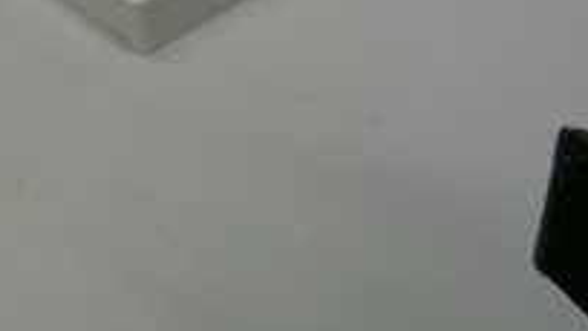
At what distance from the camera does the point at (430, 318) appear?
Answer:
In camera coordinates, the point at (430, 318) has a depth of 0.17m.
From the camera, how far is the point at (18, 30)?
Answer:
The point at (18, 30) sits 0.25m from the camera.
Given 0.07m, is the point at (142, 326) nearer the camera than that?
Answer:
nope
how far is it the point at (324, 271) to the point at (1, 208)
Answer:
Straight-line distance, the point at (324, 271) to the point at (1, 208): 0.10m.
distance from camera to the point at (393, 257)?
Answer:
Looking through the camera, the point at (393, 257) is about 0.18m away.
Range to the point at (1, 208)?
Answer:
The point at (1, 208) sits 0.19m from the camera.
